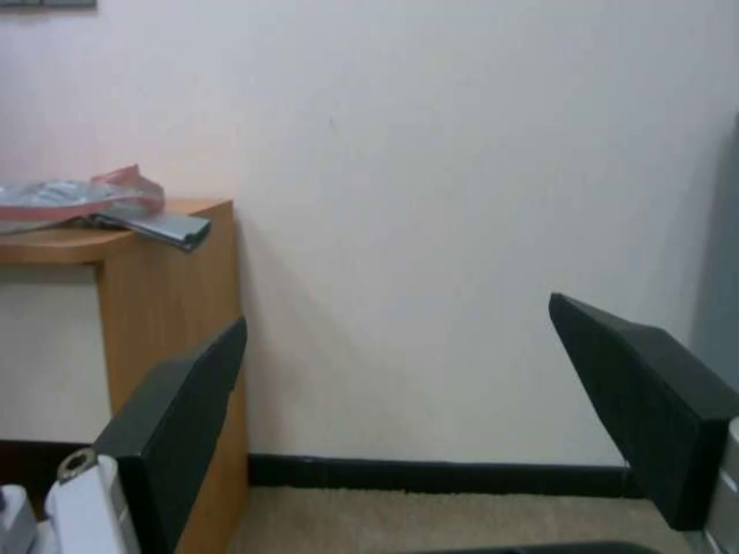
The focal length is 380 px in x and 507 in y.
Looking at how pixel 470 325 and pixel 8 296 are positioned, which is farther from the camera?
pixel 470 325

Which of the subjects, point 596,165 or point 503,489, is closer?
point 596,165

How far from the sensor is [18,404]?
0.389 meters

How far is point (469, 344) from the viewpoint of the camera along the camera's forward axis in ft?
2.314

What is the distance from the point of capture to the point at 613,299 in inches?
26.55

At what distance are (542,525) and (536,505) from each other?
0.129 feet

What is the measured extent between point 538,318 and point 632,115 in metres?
0.295

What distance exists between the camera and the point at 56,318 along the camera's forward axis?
0.367 metres

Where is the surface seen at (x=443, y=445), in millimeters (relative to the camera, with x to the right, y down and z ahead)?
(147, 256, 754)

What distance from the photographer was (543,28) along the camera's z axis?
592 millimetres

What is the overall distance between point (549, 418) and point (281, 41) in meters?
0.716

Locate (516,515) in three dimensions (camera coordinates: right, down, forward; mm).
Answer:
(291, 354, 734)

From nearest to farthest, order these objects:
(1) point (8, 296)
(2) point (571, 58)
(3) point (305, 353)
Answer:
(1) point (8, 296), (2) point (571, 58), (3) point (305, 353)

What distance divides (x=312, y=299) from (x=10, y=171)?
577 millimetres

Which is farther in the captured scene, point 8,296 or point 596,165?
point 596,165

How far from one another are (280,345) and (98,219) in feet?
1.240

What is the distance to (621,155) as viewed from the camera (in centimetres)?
62.5

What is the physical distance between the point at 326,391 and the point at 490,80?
517mm

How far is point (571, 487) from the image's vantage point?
0.755 meters

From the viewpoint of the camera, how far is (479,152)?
2.084 ft

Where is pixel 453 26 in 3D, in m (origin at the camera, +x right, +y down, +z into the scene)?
(0.133, -0.303, 0.599)

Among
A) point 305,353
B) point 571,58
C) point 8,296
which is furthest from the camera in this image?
point 305,353

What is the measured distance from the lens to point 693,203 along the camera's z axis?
0.634 m
